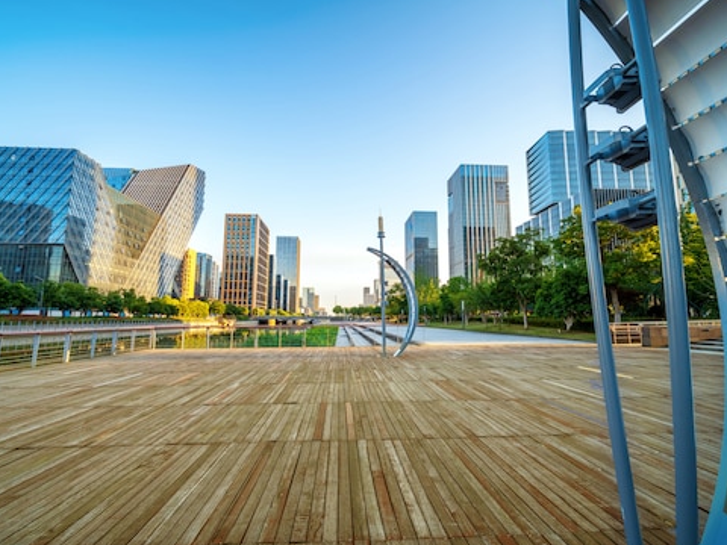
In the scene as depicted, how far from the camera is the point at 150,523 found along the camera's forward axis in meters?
2.23

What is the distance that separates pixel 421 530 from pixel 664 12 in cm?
364

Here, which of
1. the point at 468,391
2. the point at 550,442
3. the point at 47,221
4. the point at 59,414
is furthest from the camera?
the point at 47,221

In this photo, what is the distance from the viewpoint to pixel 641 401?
571 centimetres

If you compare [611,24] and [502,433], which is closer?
[611,24]

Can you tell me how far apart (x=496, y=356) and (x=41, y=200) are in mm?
78779

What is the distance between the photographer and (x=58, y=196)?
58.5 metres

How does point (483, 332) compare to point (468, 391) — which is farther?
point (483, 332)

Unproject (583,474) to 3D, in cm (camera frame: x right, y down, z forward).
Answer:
(201, 186, 302)

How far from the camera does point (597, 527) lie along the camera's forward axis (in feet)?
7.37

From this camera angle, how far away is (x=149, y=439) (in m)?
3.76

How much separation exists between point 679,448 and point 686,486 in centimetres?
17

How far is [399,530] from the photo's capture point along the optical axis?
2172 millimetres

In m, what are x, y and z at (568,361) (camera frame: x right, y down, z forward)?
(6.56, 2.88, 10.71)

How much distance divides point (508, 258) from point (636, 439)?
30310mm

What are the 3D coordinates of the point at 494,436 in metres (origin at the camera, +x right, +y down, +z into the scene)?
(1.56, 1.97, 3.95)

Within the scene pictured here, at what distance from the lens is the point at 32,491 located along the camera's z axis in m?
2.63

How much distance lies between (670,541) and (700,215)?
208 cm

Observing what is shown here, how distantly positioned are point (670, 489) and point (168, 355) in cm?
1332

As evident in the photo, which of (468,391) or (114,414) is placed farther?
(468,391)

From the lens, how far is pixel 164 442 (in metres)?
3.68

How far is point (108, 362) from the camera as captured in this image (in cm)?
983

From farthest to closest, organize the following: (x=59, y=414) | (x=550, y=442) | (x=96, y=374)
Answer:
(x=96, y=374), (x=59, y=414), (x=550, y=442)
